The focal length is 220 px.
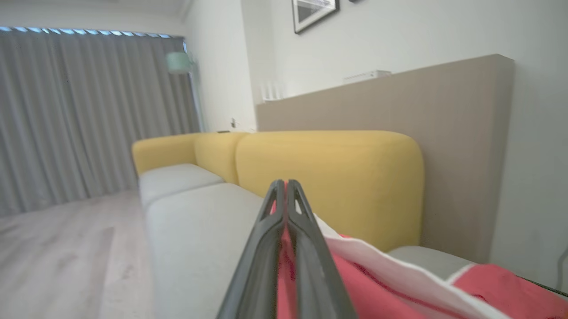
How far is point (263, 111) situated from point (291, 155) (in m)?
0.85

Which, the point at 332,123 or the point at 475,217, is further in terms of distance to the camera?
the point at 332,123

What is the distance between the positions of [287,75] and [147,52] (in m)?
2.29

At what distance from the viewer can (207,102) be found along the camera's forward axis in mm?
2804

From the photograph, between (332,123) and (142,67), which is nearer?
(332,123)

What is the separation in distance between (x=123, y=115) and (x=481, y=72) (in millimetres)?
3496

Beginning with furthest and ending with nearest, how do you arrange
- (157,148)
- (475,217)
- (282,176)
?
1. (157,148)
2. (282,176)
3. (475,217)

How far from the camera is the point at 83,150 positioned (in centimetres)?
259.1

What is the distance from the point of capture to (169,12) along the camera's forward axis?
111.35 inches

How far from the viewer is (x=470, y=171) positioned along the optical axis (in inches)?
27.53

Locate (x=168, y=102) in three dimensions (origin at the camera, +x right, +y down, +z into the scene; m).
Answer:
(-1.657, -0.967, 3.081)

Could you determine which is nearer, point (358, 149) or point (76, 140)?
point (358, 149)

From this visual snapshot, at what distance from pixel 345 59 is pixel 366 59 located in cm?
15.7

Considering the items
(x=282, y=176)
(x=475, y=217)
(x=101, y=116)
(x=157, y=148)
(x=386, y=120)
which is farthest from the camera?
(x=101, y=116)

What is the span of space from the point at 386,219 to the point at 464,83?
1.643 feet

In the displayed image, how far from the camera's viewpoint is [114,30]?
2.53m

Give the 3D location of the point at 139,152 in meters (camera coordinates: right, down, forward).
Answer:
(-1.552, -0.185, 2.294)

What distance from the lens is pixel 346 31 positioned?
1269mm

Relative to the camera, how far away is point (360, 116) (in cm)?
100.6

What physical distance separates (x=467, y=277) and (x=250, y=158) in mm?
1121

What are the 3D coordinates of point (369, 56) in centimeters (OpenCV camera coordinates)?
(47.0, -62.6, 118.2)

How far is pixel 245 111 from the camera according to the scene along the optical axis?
193.1cm

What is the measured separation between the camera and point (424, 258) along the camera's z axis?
58.1 centimetres
